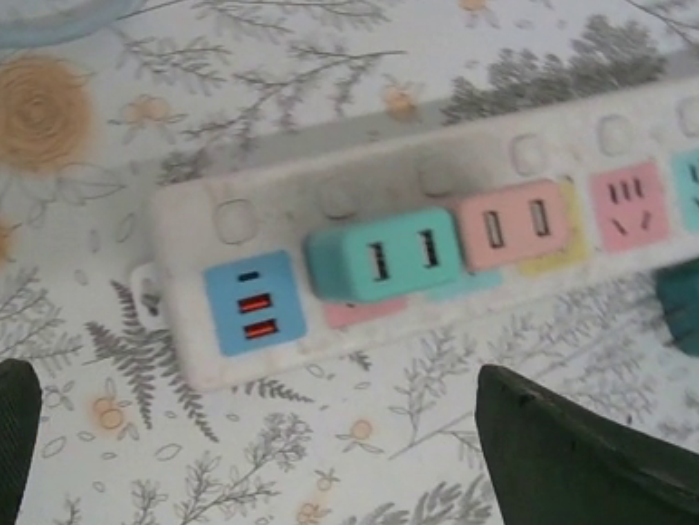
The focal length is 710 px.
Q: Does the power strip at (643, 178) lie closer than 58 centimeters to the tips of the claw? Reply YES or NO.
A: YES
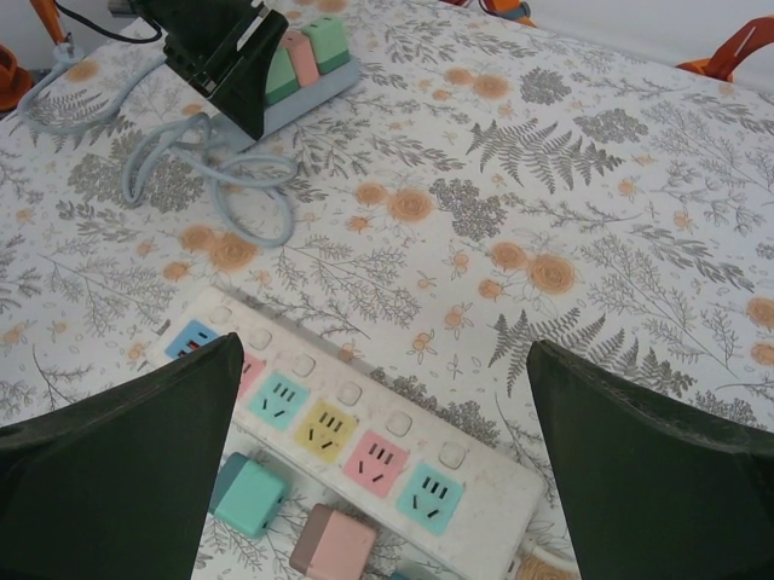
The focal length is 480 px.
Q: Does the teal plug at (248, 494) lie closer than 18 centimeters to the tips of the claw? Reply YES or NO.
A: NO
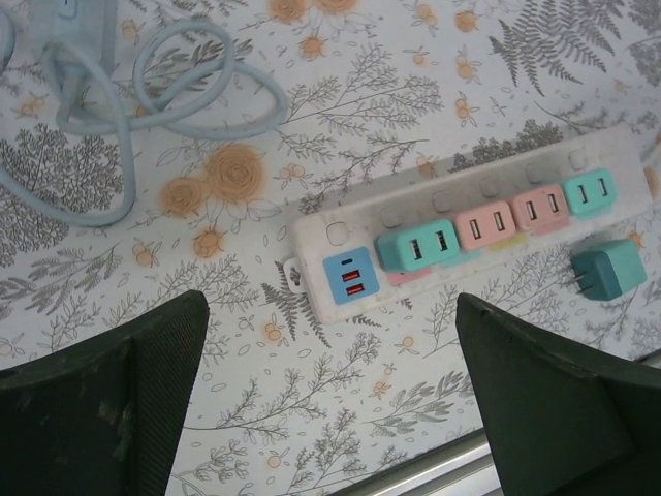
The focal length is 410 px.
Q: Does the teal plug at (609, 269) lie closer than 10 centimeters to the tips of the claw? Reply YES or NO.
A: NO
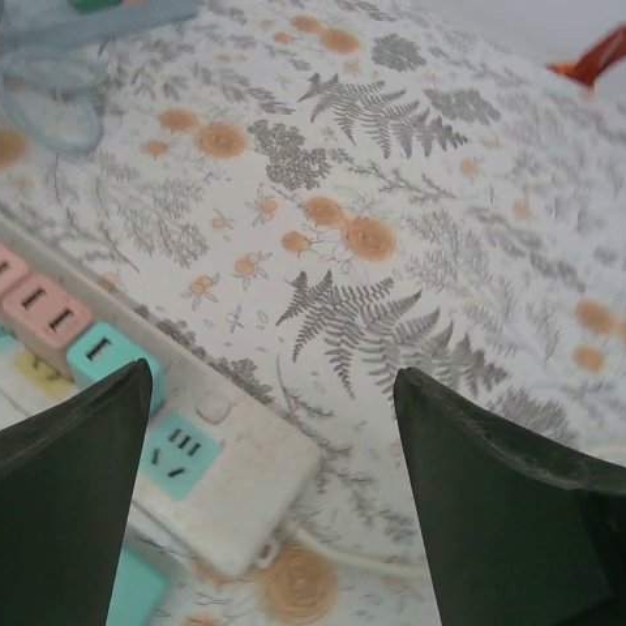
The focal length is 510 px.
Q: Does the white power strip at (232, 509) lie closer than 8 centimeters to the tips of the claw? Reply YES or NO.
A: NO
